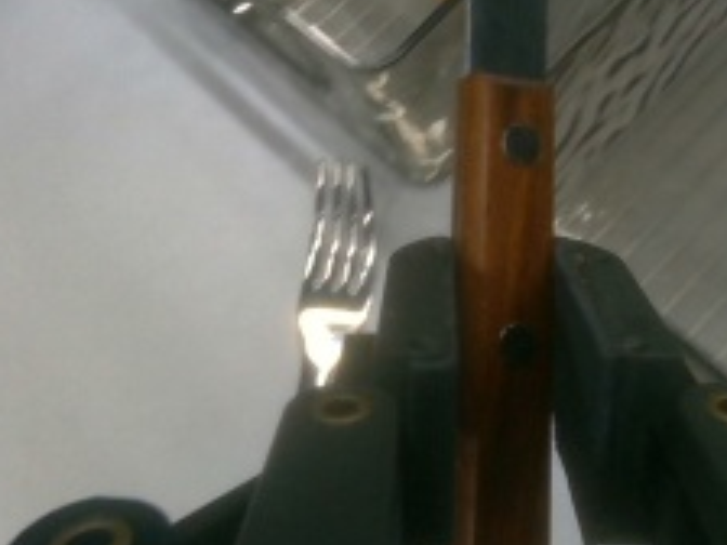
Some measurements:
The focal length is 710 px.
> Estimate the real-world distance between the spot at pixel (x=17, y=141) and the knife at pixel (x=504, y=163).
~264mm.
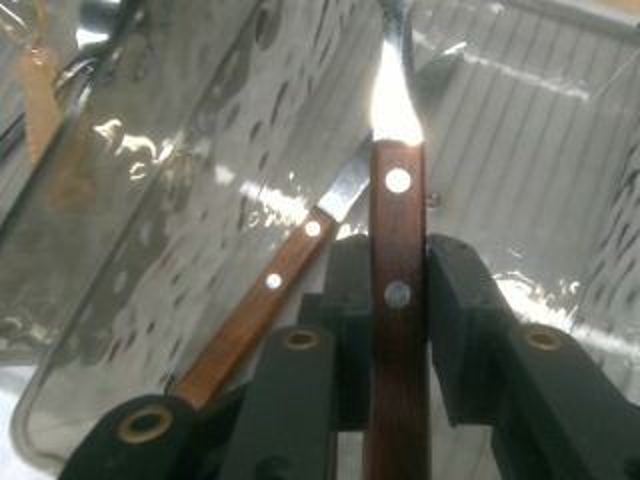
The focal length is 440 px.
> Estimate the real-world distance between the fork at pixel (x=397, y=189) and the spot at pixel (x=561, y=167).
~145mm.
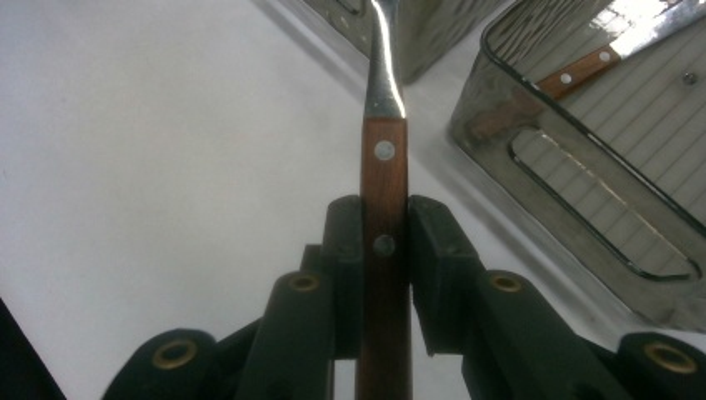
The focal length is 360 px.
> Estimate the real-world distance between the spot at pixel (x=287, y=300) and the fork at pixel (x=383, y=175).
~39mm.
